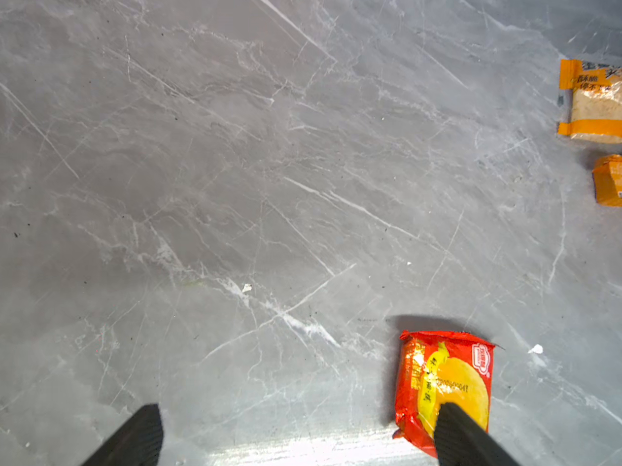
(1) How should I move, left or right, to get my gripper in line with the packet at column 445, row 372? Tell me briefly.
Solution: The packet at column 445, row 372? right.
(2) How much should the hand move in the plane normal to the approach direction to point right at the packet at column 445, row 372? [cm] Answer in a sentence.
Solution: Move 11.1 cm to the right and 11.0 cm down.
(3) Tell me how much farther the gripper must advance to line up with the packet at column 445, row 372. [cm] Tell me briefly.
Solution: 11.6 cm in the pointing direction.
